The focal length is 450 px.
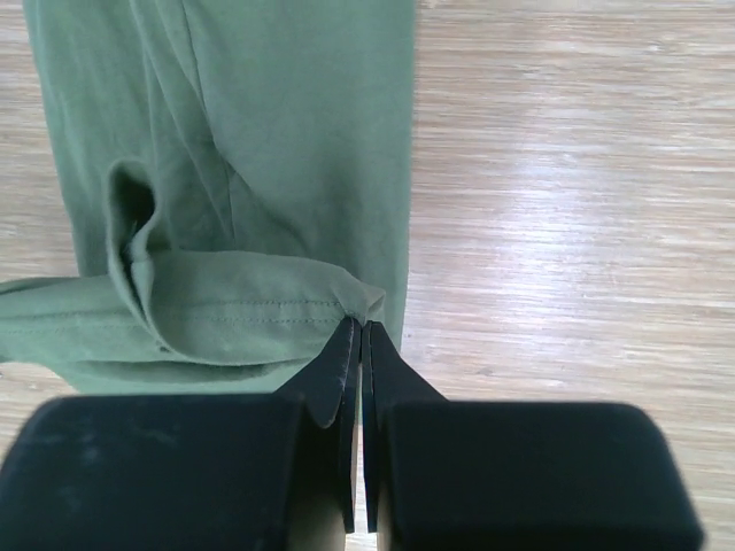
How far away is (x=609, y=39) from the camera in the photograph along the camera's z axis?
20.3 cm

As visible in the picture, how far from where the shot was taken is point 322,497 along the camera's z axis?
0.185 ft

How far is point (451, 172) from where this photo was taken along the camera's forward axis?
229 millimetres

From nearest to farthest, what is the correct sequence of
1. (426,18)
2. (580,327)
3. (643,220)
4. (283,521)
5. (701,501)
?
(283,521) → (426,18) → (643,220) → (580,327) → (701,501)

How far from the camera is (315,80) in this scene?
211mm

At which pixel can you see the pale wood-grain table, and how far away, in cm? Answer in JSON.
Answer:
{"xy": [574, 207], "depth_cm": 22.9}

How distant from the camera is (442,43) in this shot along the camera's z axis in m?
0.210

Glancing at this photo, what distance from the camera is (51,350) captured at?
0.597 feet

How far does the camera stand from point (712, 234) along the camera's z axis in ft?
0.742

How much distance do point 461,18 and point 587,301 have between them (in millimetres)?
158

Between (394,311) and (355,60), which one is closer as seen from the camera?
(355,60)

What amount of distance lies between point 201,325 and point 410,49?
0.511 ft

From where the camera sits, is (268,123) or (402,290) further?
(402,290)

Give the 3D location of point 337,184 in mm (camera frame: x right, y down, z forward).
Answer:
(-16, -45, 222)

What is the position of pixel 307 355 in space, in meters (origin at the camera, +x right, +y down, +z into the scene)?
(-0.021, 0.027, 0.153)

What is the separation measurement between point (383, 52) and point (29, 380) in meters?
0.308

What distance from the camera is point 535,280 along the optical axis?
244 millimetres
